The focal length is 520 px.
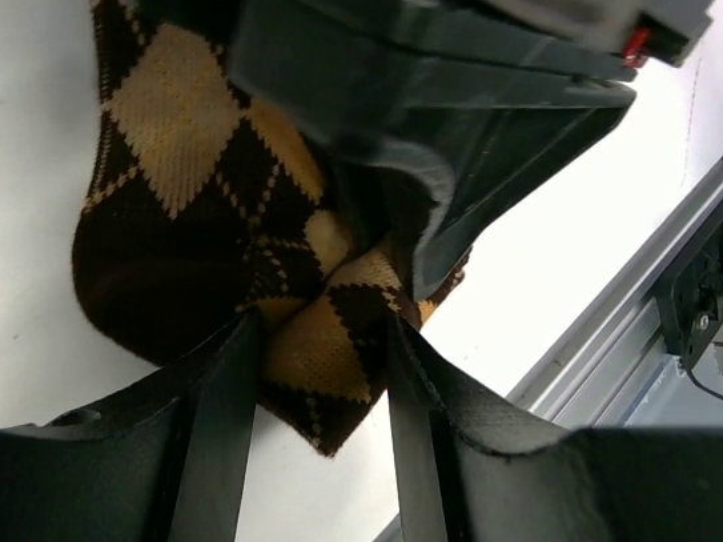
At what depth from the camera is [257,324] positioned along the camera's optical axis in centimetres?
14.1

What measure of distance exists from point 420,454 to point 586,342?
229mm

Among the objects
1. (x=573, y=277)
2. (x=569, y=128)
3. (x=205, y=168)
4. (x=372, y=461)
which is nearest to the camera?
(x=569, y=128)

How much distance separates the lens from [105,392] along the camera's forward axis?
139mm

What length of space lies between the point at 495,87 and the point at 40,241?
0.383ft

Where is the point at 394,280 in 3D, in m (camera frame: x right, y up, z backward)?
(0.010, -0.003, -0.152)

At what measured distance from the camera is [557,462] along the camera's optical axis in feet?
0.129

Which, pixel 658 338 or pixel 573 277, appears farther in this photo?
pixel 658 338

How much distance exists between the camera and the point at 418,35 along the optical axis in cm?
4.8

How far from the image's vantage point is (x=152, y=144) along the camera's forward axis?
0.444 feet

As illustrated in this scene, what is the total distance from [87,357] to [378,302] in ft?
0.263

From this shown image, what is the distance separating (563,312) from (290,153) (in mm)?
182

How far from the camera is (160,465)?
70 mm

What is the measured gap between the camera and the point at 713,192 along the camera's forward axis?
0.369 metres

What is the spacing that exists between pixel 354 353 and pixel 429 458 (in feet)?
0.228

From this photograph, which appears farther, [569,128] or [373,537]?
[373,537]

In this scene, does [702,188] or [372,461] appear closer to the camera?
[372,461]

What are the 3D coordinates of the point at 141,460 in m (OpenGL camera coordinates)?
(-0.027, -0.023, -0.064)

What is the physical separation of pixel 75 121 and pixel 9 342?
5.8 centimetres

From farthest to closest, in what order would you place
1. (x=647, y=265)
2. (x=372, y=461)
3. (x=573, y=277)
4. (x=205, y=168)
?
(x=647, y=265), (x=573, y=277), (x=372, y=461), (x=205, y=168)

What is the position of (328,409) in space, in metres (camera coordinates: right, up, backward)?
(-0.009, -0.037, -0.141)

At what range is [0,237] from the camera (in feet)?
0.400

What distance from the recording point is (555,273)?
0.264 m
